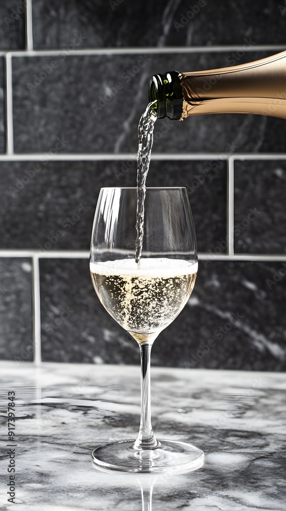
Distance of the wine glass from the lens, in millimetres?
661 mm.
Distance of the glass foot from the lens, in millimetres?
679 mm.
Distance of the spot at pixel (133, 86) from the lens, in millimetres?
948 mm.
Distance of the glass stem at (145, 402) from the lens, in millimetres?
691 mm.
